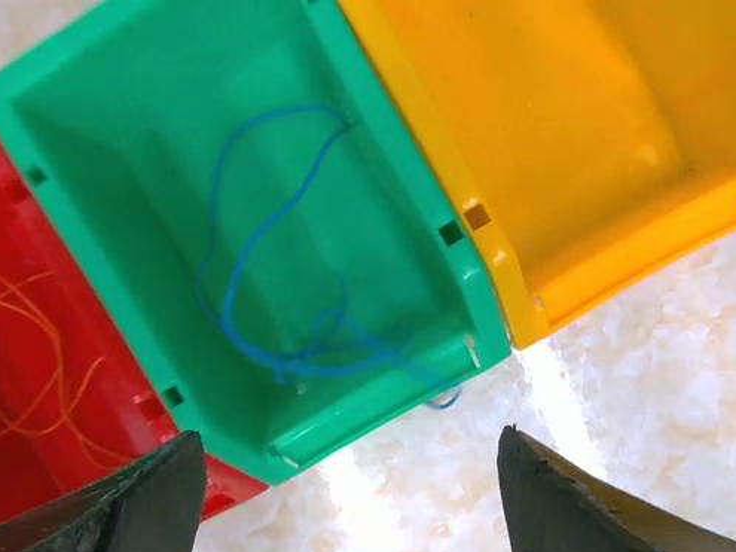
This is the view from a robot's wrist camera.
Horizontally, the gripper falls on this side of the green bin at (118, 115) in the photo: right
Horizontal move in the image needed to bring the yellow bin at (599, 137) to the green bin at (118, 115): left.
